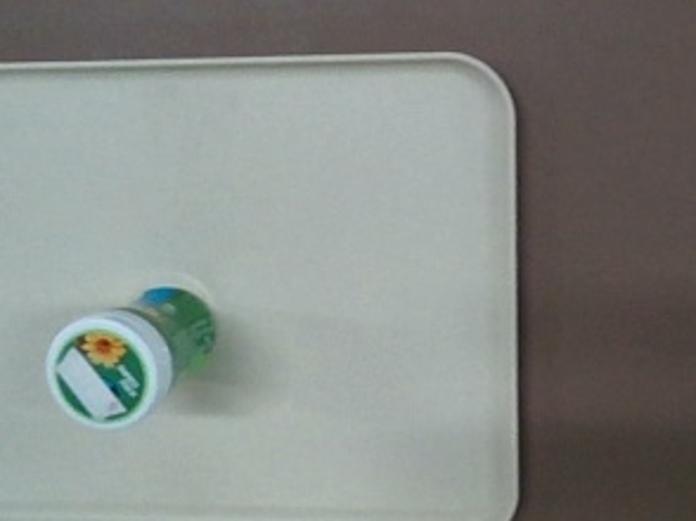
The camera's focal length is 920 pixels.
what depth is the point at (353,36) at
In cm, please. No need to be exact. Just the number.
47
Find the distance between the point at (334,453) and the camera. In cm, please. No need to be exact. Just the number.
51
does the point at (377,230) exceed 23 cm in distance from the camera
Yes
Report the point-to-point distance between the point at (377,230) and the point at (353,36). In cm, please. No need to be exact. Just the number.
10
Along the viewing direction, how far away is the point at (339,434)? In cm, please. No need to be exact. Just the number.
51
